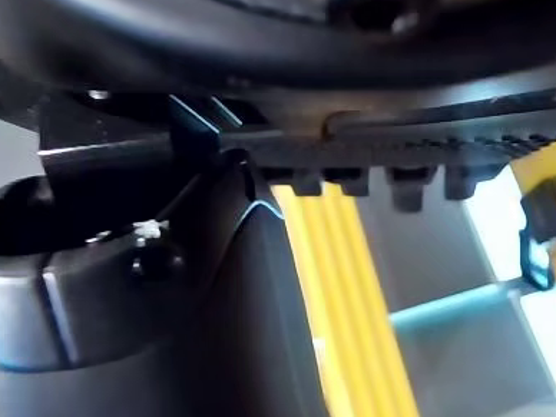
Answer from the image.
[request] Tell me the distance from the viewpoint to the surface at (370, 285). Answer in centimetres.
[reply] I'd say 30.9 centimetres.
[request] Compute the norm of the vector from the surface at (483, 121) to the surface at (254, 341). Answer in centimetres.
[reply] Roughly 4.9 centimetres in a straight line.
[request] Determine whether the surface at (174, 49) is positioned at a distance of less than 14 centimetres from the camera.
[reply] Yes.
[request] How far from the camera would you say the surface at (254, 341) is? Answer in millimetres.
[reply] The depth is 65 millimetres.
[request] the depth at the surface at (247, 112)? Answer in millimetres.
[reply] The depth is 69 millimetres.
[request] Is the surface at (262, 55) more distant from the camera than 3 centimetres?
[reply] Yes.
